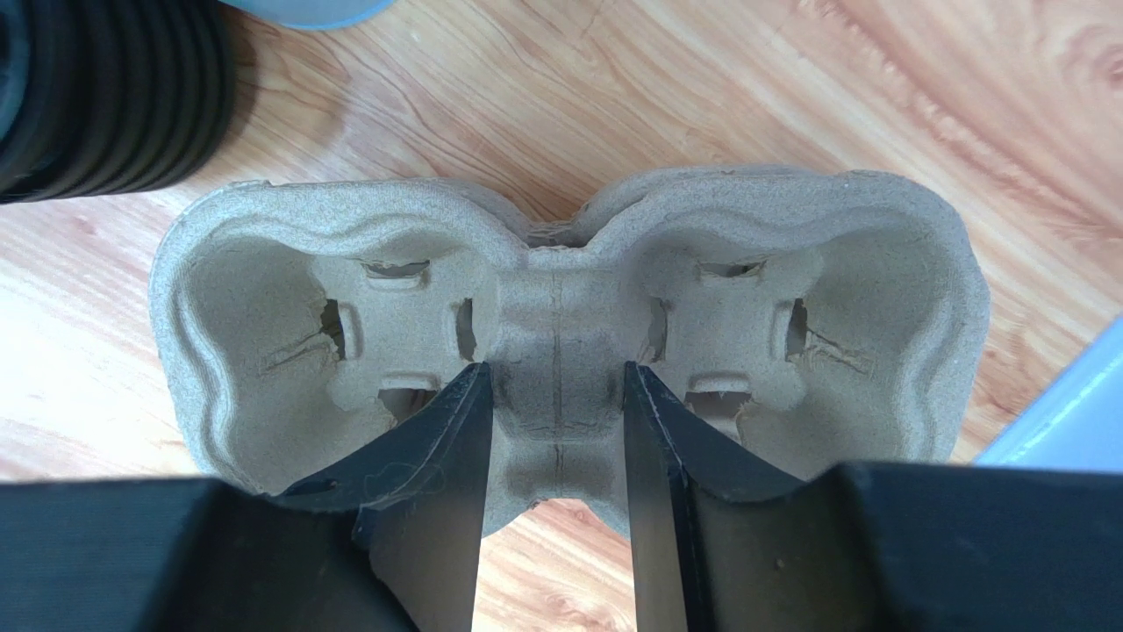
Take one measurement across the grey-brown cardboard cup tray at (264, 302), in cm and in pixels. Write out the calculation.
Physical size ≈ 21.1 cm
Edges: (164, 368), (983, 341)
Size in the image = √((983 - 164)² + (368 - 341)²) = 819 px
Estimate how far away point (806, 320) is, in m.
0.179
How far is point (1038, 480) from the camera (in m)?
0.034
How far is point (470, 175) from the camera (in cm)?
23.8
